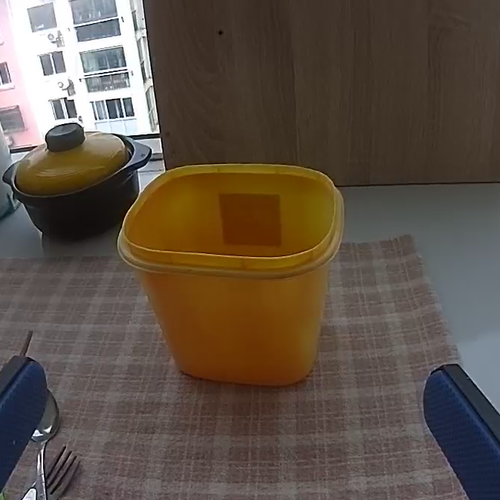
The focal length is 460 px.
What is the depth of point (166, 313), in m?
0.313
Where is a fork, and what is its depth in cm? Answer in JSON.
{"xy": [64, 466], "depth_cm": 29.8}
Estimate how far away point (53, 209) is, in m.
0.497
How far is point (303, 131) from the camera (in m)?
0.557
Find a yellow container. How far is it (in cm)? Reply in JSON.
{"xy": [209, 259], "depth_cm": 26.6}
